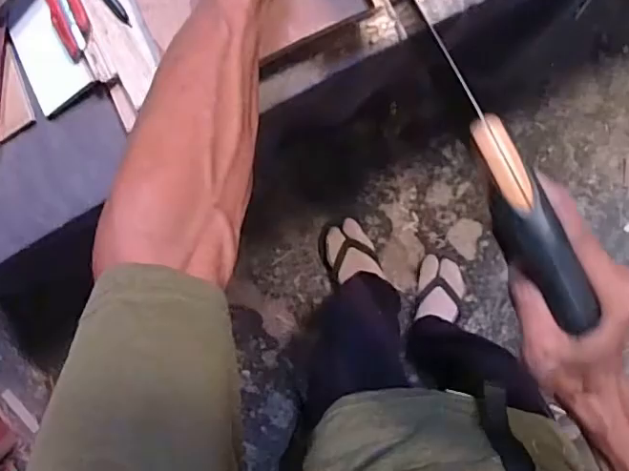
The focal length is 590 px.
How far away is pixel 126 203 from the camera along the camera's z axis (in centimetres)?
26.3

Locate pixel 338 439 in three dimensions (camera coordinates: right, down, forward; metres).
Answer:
(0.020, 0.206, 0.566)

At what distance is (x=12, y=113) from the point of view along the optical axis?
0.479 meters

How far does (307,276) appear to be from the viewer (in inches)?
51.58

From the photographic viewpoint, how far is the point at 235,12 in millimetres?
328

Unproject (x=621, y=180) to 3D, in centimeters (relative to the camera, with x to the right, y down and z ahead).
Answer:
(68.9, -10.9, 119.1)

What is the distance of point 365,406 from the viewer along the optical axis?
1.955 feet

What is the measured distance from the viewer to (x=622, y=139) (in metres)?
1.175

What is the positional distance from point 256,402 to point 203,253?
46.45 inches

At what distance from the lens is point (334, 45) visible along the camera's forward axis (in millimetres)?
454

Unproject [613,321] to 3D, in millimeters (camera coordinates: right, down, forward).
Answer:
(164, 53, 296)

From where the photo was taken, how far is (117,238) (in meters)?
0.259

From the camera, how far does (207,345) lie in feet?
0.757
